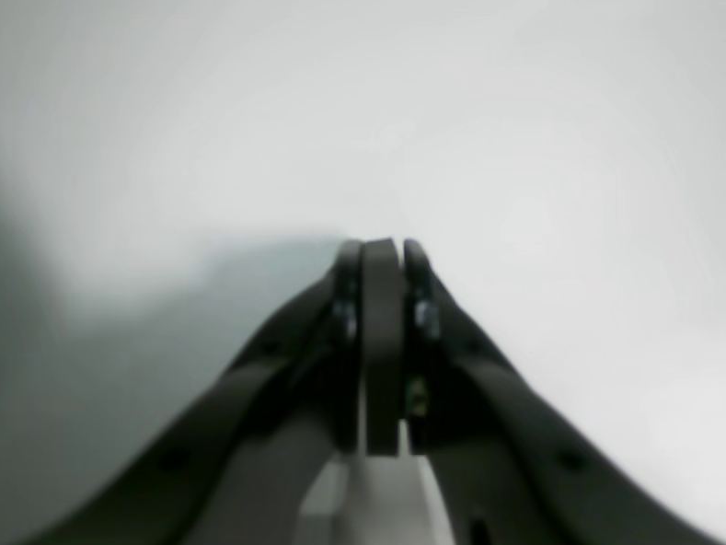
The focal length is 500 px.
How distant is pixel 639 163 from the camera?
129 millimetres

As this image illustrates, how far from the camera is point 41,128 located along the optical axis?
0.147 m

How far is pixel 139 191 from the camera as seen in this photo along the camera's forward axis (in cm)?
14.2

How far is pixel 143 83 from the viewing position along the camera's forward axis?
14.8 centimetres

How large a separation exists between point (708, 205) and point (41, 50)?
0.192 m

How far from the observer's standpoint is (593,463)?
0.061 meters

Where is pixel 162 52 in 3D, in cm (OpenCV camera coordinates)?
(-5.9, -6.5, 14.9)

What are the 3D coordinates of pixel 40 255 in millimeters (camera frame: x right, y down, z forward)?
(-91, -5, 143)

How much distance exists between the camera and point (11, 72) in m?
0.150

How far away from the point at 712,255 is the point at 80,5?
0.191 metres

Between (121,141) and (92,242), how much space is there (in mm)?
30

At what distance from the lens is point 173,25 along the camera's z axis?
0.490ft

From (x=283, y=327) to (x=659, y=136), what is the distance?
0.111m

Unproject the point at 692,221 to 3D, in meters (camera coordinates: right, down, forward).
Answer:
(0.085, -0.013, 0.126)

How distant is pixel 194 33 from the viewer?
5.85 inches

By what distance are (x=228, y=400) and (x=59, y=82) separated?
0.127 m

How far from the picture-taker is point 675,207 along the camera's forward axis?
0.127 meters
